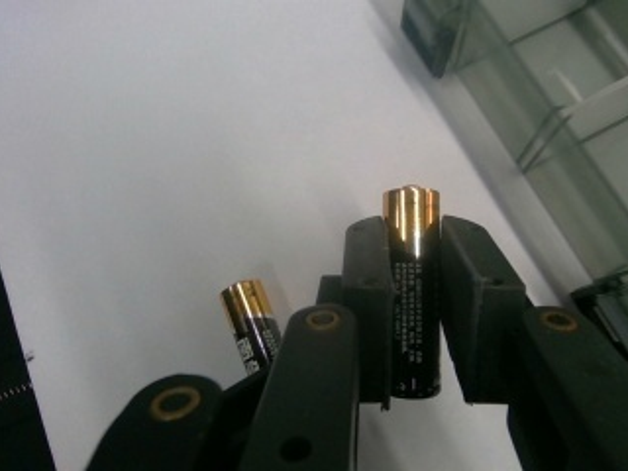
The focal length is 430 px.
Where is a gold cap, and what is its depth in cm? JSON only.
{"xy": [244, 299], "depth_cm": 13.7}
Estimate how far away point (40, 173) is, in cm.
16.4
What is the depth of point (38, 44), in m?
0.18
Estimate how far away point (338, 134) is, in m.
0.16
